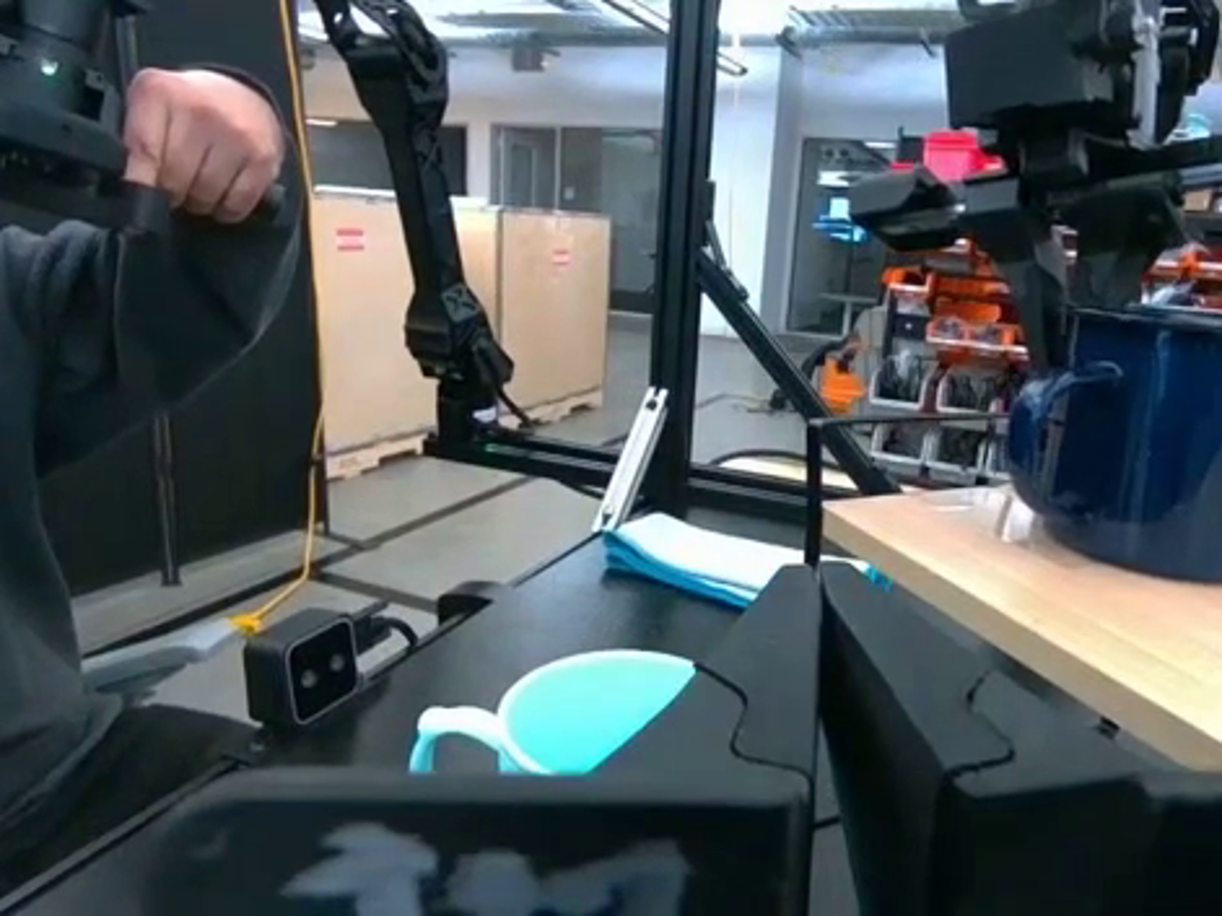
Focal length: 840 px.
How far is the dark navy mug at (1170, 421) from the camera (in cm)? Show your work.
Physical span ≈ 9.2 cm
Edge pixels: (1141, 569), (1193, 310)
Apparent span = √((1193 - 1141)² + (569 - 310)²) = 264 px
Distance = focal length × physical span / apparent span = 840 × 9.2 / 264 = 29.3 cm
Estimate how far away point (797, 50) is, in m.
4.51
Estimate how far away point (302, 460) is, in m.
2.63
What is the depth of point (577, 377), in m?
3.88
